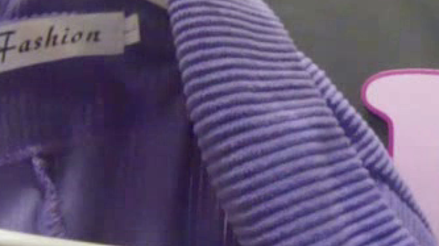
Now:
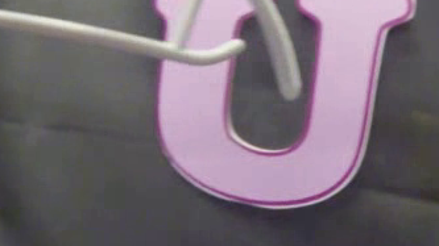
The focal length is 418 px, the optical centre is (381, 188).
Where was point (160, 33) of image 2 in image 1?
hidden
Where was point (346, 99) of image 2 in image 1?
[425, 205]
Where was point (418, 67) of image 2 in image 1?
out of view
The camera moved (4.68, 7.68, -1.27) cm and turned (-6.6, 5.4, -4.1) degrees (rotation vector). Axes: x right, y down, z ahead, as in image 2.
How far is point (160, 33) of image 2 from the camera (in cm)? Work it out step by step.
Match in image 1: hidden, so can't triangulate
Estimated depth ≈ 44.9 cm
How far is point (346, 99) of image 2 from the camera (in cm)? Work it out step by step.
Match in image 1: (425, 205)
Lens distortion: too large to triangulate
Estimated depth ≈ 45.0 cm
